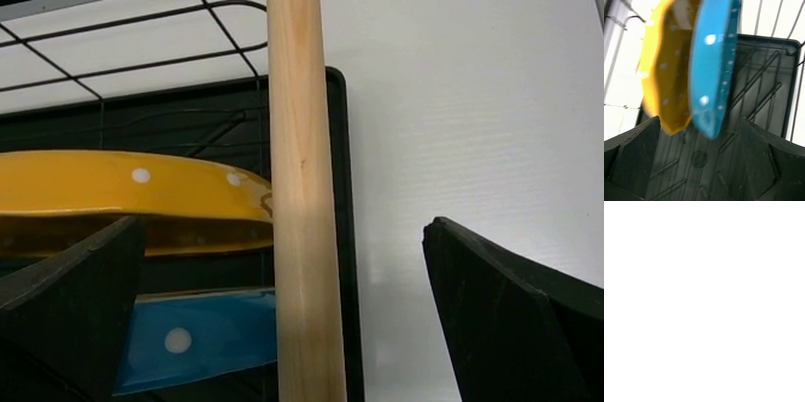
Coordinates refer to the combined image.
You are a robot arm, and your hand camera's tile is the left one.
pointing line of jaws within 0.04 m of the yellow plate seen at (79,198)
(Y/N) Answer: N
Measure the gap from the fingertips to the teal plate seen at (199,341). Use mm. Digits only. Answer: 51
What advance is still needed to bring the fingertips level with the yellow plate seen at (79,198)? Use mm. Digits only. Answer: 13
